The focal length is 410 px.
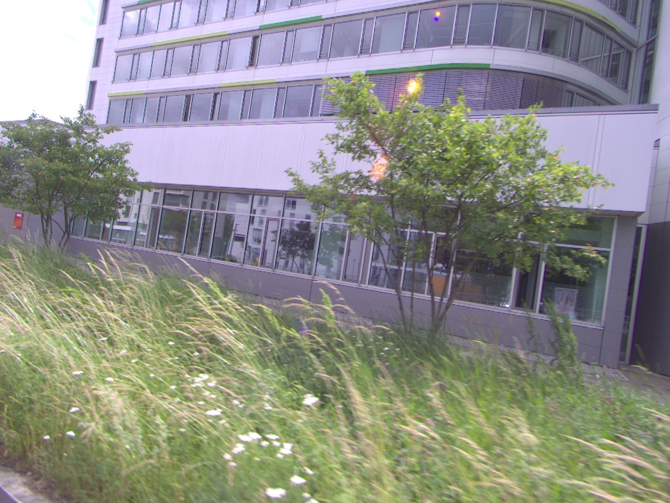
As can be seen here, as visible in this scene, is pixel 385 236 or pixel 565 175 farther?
pixel 385 236

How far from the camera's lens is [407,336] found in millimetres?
4966

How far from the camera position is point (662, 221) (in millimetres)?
11103

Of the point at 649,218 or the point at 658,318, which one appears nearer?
the point at 658,318

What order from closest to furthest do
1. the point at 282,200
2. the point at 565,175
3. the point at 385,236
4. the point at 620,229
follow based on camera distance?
the point at 565,175 < the point at 385,236 < the point at 620,229 < the point at 282,200

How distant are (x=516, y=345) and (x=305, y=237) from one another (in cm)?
1051

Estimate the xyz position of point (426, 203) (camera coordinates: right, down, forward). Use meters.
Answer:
(1.19, -0.60, 5.48)

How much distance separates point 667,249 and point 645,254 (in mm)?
730

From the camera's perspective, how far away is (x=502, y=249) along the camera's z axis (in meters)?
6.45

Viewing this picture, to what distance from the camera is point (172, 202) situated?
18.1 m

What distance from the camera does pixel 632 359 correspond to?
1132cm

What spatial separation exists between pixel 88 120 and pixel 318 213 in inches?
255

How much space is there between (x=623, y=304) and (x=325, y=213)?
342 inches

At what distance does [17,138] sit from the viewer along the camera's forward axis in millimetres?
8503

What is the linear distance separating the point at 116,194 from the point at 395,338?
26.1 ft

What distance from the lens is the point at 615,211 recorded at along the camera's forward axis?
9.86 metres

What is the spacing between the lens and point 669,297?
10.5 metres

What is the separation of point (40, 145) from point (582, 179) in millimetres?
10157

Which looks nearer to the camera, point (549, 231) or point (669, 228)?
point (549, 231)

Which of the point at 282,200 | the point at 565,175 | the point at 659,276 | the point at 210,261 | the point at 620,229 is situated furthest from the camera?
the point at 282,200

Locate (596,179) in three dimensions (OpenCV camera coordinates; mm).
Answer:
(2779, -733, 4498)

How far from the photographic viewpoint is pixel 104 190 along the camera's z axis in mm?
9916

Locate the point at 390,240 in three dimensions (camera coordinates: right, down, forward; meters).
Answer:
(0.70, -0.13, 5.35)
